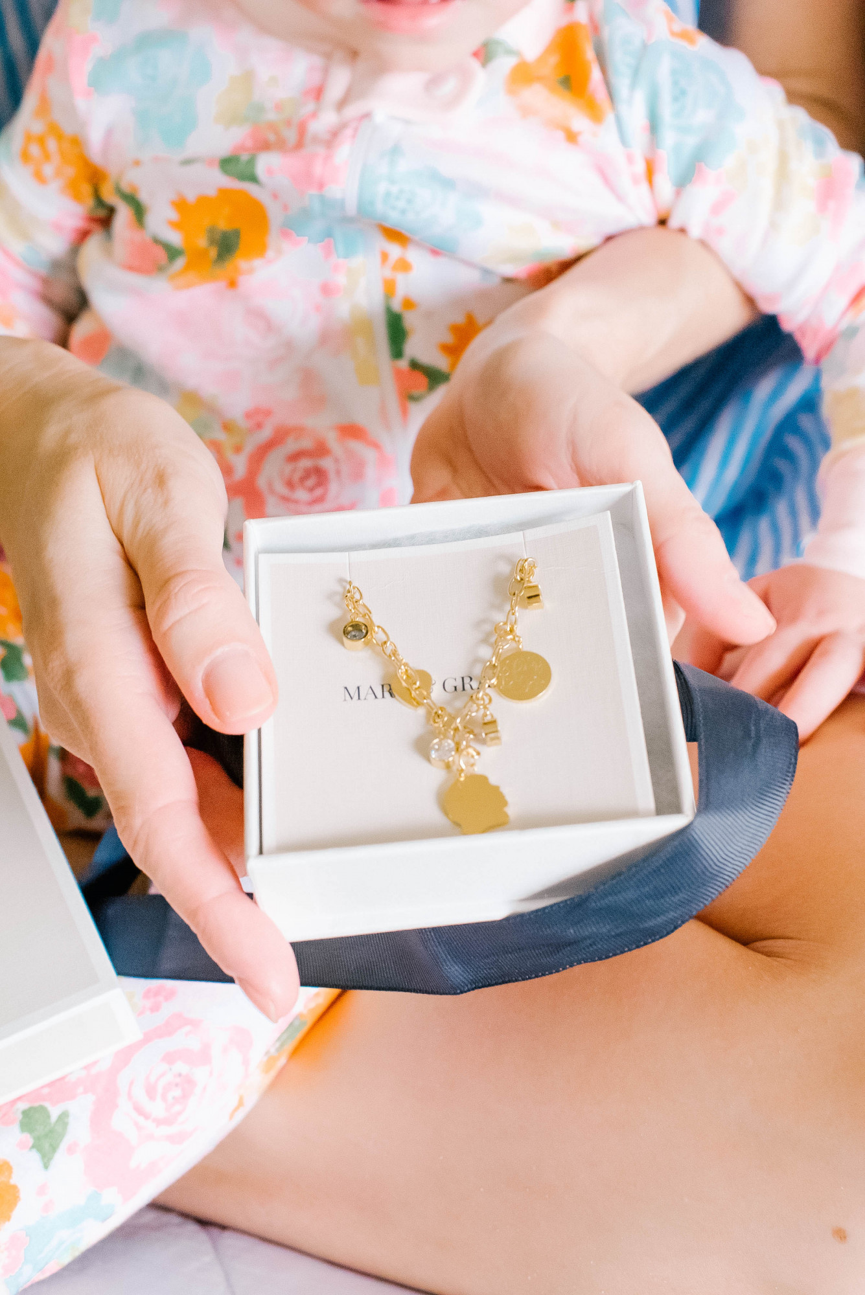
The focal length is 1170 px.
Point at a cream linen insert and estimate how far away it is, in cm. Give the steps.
Location: (449, 637)
Edges: (267, 722), (628, 656)
Span in the image = √((628 - 267)² + (722 - 656)²) = 367 px
Actual span ≈ 7.8 cm
Depth = focal length × actual span / span in the image = 1170 × 7.8 / 367 = 24.9 cm
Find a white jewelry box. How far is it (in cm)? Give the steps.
Location: (443, 619)
Edges: (256, 895), (645, 533)
Span in the image = √((645 - 256)² + (895 - 533)²) = 531 px
Actual span ≈ 11.1 cm
Depth = focal length × actual span / span in the image = 1170 × 11.1 / 531 = 24.5 cm
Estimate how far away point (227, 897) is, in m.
0.24
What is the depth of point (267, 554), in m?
0.27
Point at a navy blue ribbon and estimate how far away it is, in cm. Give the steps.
Location: (551, 928)
Edges: (120, 970), (784, 799)
Span in the image = √((784 - 120)² + (970 - 799)²) = 686 px
Actual span ≈ 15.5 cm
Depth = focal length × actual span / span in the image = 1170 × 15.5 / 686 = 26.4 cm
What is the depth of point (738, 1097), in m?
0.29
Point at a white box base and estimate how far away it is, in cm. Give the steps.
Location: (497, 853)
Edges: (369, 931), (602, 488)
Span in the image = √((602 - 369)² + (931 - 488)²) = 501 px
Actual span ≈ 10.3 cm
Depth = focal length × actual span / span in the image = 1170 × 10.3 / 501 = 24.1 cm
